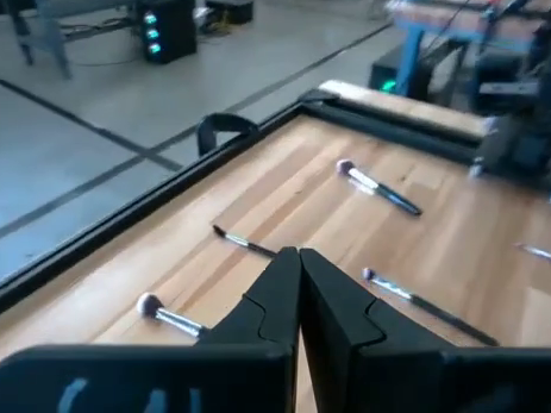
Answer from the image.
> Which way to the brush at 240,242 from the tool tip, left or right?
Left
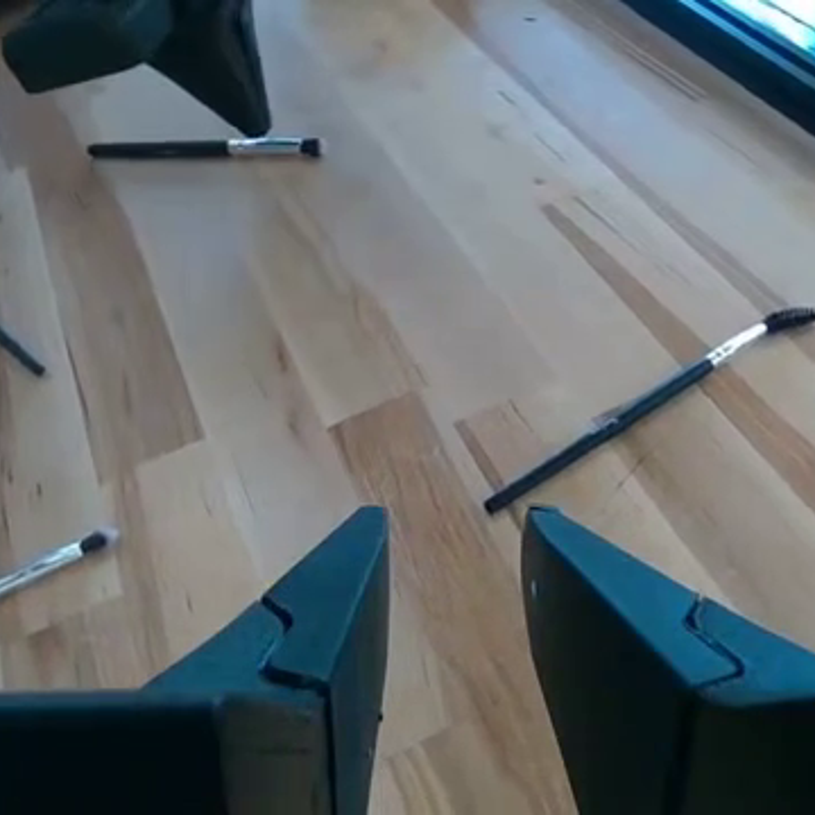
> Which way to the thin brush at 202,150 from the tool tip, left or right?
Left
